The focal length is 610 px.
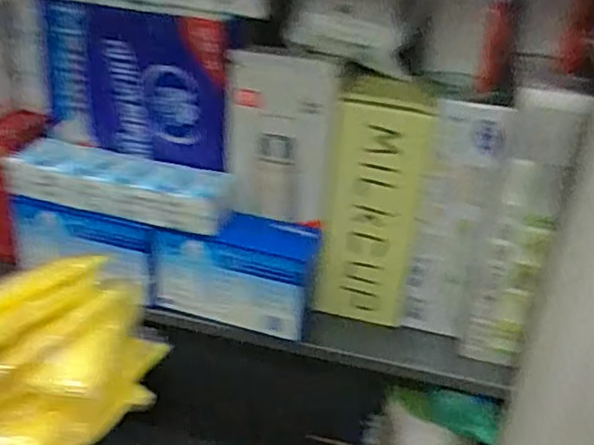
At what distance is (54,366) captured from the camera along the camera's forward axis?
267mm

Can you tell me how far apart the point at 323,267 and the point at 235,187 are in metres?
0.138

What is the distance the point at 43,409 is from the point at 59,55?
52.4 centimetres

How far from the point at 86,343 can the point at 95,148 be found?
466 mm

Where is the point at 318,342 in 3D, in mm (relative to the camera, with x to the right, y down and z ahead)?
(24, 135, 690)

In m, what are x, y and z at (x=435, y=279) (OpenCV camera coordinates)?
(0.160, 0.066, 0.710)

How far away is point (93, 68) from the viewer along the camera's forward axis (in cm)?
68.8

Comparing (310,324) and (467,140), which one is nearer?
(467,140)

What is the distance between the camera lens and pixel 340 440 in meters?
0.993

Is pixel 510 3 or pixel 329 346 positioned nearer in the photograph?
pixel 510 3

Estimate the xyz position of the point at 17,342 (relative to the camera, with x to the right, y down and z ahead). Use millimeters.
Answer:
(-118, 51, 260)

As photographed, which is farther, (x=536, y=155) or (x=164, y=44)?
(x=164, y=44)

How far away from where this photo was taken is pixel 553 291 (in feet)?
2.061

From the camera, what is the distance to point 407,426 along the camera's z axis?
787 millimetres

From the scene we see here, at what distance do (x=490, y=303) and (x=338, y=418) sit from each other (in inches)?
16.55

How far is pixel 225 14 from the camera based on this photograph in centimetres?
64.9

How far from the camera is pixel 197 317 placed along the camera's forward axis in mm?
726

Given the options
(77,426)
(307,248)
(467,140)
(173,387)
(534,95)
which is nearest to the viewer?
(77,426)

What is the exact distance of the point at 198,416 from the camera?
3.327ft

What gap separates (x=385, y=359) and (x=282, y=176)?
23.6 cm

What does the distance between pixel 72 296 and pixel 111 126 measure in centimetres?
47.7

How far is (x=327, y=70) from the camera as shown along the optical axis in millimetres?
649

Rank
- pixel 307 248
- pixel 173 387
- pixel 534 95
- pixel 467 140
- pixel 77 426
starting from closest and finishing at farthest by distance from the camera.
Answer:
pixel 77 426 < pixel 534 95 < pixel 467 140 < pixel 307 248 < pixel 173 387
